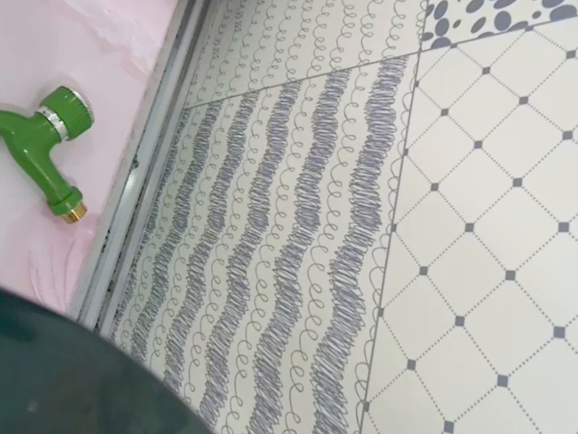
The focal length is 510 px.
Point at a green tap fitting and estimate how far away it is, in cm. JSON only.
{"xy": [31, 142], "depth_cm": 40.2}
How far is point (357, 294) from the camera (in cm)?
37.4
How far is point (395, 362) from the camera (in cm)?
33.7
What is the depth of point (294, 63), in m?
0.524
